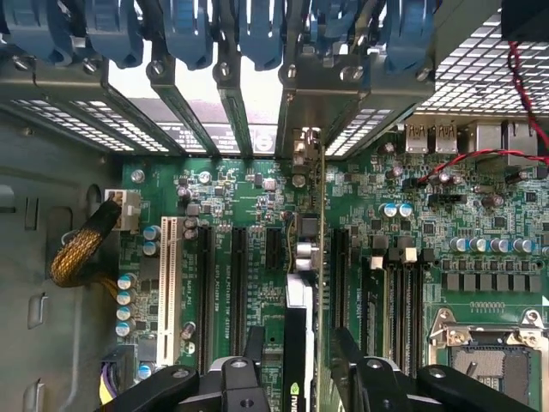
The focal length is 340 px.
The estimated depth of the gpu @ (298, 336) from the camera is 138 mm.
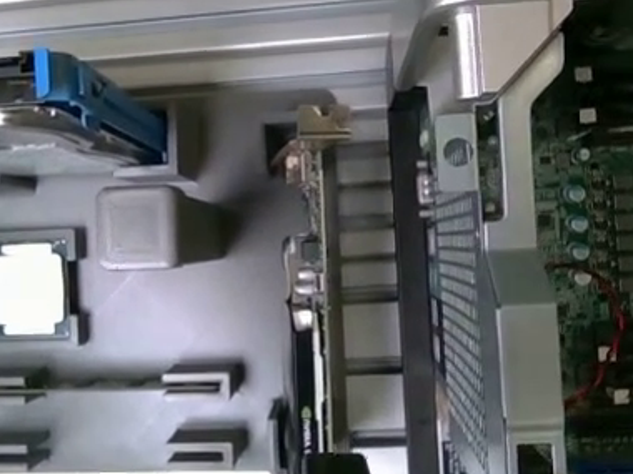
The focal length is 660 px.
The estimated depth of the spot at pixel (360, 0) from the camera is 363 mm.
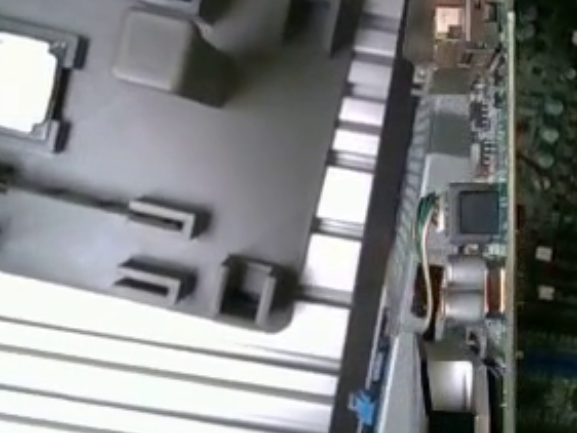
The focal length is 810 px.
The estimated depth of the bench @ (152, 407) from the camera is 481 mm.
